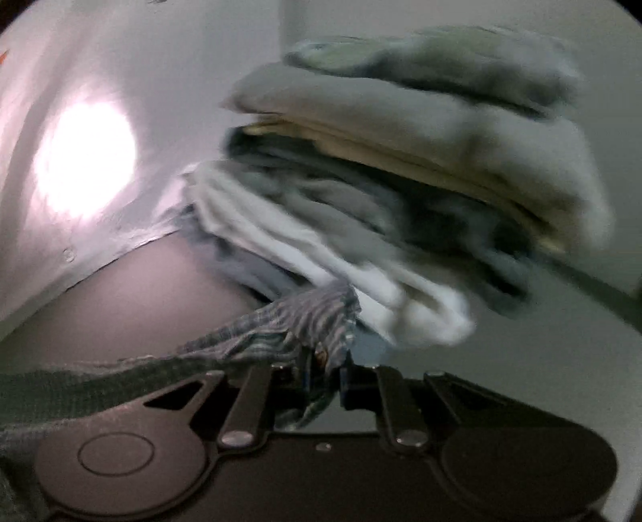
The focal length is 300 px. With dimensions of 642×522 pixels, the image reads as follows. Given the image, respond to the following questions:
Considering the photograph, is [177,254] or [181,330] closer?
[181,330]

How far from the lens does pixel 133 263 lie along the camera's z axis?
1.339 feet

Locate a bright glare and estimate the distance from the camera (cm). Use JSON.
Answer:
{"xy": [86, 158], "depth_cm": 32.3}

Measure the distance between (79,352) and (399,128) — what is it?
0.407 meters

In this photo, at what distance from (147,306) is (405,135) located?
1.104ft

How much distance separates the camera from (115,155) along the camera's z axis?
1.183 feet

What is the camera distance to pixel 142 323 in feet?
0.969

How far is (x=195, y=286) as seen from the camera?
1.104ft

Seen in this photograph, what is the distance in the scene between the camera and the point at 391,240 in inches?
7.34

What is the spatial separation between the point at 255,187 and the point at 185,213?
0.145m

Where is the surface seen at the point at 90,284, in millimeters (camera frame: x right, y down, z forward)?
(-386, 10, 371)

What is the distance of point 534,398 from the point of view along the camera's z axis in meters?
0.178

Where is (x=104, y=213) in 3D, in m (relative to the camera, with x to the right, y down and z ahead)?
(-0.382, -0.112, 0.393)

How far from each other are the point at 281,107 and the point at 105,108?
0.362 meters

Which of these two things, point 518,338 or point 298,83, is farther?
point 518,338

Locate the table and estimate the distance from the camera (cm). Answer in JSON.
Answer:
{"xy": [140, 289], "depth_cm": 34.9}

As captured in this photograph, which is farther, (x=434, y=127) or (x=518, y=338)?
(x=518, y=338)

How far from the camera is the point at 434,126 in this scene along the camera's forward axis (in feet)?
0.434

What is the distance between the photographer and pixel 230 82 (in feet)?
1.302
